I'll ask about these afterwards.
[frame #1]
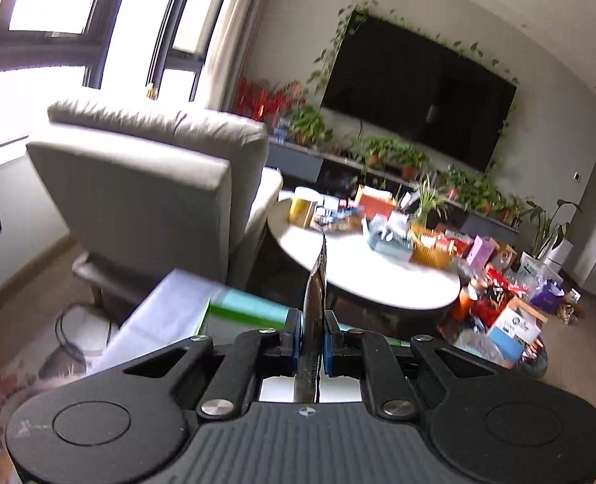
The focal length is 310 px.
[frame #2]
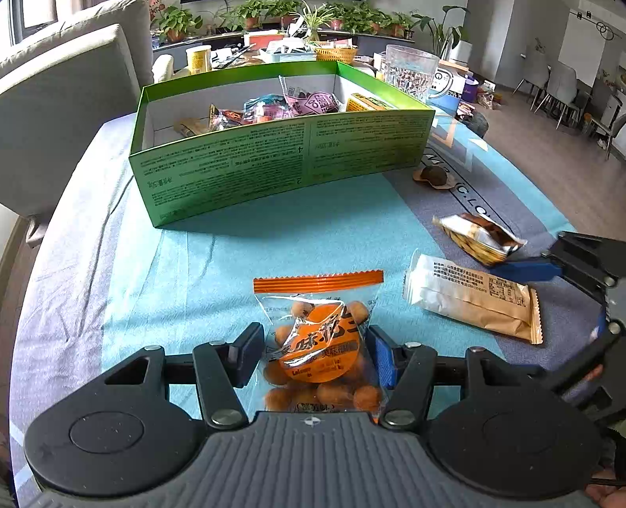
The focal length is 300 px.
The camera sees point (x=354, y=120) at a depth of twenty-two centimetres.
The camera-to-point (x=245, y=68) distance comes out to thirty-three centimetres.
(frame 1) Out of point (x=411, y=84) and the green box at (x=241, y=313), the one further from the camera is point (x=411, y=84).
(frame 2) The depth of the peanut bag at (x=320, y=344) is thirteen centimetres.
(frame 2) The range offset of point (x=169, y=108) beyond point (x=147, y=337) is sixteen centimetres.
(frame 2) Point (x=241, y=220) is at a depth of twenty-three centimetres.
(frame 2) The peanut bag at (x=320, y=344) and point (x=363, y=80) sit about thirty-four centimetres from each other.
